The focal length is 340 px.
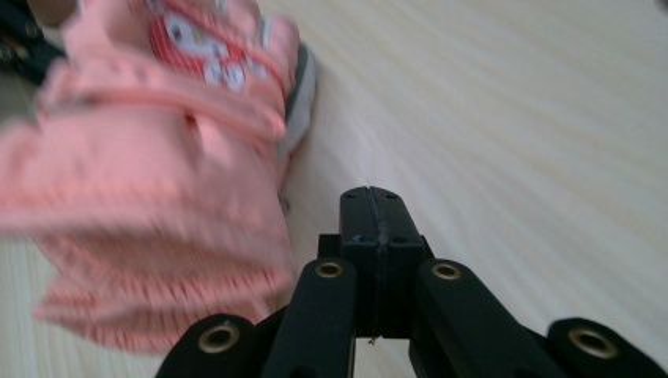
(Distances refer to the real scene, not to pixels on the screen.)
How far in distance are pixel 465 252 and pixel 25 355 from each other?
9.03 inches

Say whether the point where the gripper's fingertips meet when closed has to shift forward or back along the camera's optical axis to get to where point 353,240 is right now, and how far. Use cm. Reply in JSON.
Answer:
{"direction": "back", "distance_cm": 3.5}

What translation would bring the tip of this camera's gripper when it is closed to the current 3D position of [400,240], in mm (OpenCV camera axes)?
(6, 5, -35)

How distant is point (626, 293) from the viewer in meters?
0.161

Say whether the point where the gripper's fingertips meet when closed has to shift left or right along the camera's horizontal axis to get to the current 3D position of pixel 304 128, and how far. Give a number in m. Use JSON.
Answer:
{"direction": "left", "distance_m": 0.027}

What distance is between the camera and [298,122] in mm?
208

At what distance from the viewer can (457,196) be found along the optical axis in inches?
7.52

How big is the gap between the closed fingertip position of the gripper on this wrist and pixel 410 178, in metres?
0.094

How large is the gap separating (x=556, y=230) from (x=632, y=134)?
0.268 feet

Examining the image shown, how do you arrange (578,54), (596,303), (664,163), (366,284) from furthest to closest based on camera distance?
(578,54), (664,163), (596,303), (366,284)

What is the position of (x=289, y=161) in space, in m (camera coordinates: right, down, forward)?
(-0.027, -0.017, 0.208)

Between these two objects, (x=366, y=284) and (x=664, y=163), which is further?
(x=664, y=163)

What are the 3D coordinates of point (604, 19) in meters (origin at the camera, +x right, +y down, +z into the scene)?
(0.194, -0.121, 0.243)

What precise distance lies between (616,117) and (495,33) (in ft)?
0.320

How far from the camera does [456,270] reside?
0.069m

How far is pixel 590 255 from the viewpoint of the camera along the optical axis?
0.558 ft

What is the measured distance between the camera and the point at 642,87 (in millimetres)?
213

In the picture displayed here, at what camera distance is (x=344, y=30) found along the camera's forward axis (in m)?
0.264

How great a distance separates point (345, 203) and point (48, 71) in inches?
8.67

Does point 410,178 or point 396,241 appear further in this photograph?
point 410,178

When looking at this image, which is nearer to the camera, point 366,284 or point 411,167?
point 366,284

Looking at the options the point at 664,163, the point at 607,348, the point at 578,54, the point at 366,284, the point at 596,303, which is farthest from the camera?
the point at 578,54

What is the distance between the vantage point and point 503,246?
0.578 ft

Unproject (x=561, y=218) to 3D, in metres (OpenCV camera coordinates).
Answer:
(0.121, 0.016, 0.180)

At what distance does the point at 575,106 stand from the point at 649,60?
0.211 feet

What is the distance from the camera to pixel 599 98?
0.212 meters

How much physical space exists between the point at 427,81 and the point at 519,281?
138 mm
